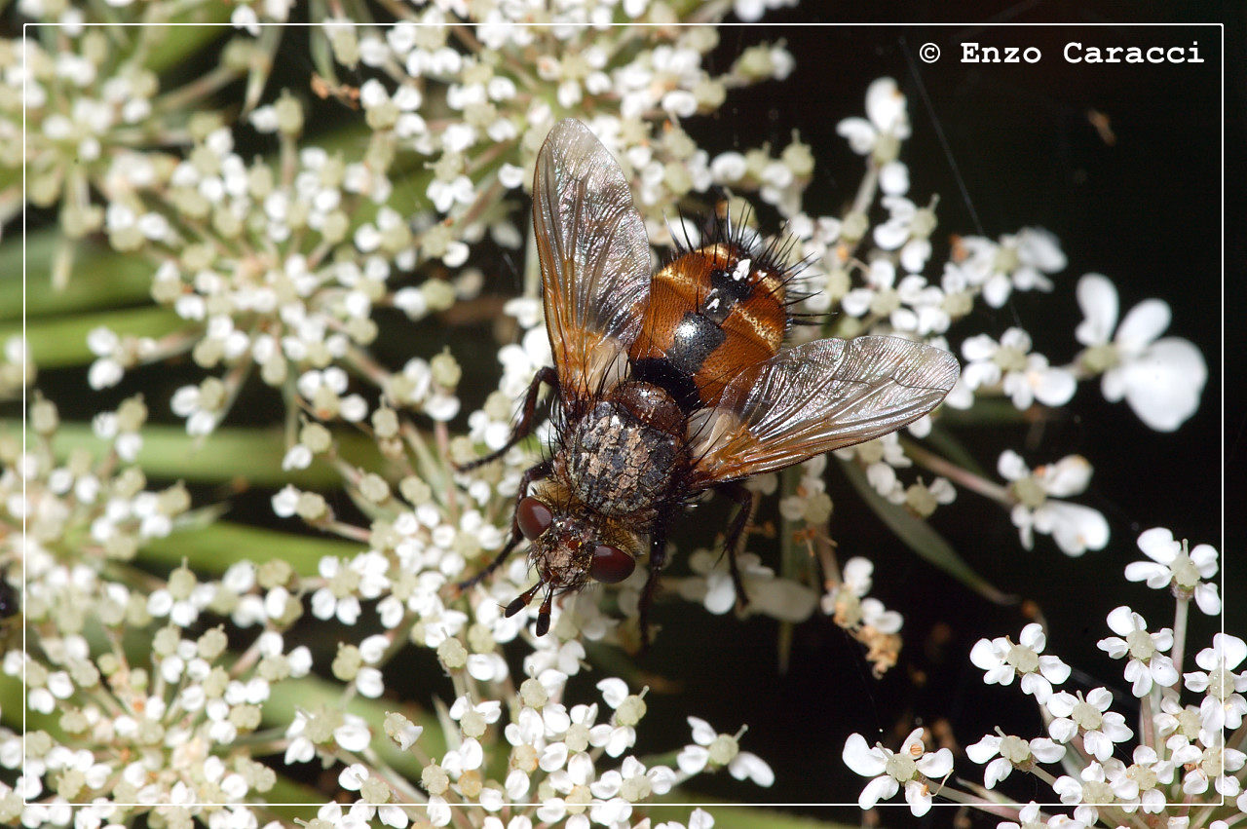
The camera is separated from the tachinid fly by 3.9 centimetres.
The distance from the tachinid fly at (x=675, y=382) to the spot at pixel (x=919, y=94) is 1.5 centimetres.
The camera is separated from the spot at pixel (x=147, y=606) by 4.4 centimetres.
